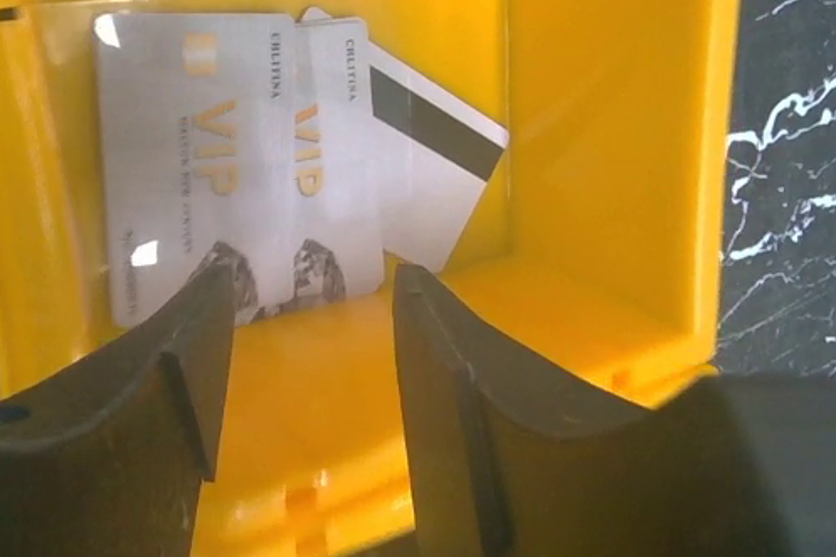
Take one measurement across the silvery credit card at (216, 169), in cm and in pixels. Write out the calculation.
Physical size ≈ 5.4 cm
Endpoints: (103, 169), (293, 169)
Size in the image = 293 - 103 = 190 px
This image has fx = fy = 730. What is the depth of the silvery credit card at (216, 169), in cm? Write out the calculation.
Depth = focal length * physical size / size in the image = 730 * 5.4 / 190 = 20.7 cm
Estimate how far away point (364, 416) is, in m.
0.168
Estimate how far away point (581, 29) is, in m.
0.209
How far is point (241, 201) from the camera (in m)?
0.210
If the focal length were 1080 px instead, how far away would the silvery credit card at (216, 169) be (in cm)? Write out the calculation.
Depth = focal length * physical size / size in the image = 1080 * 5.4 / 190 = 30.7 cm
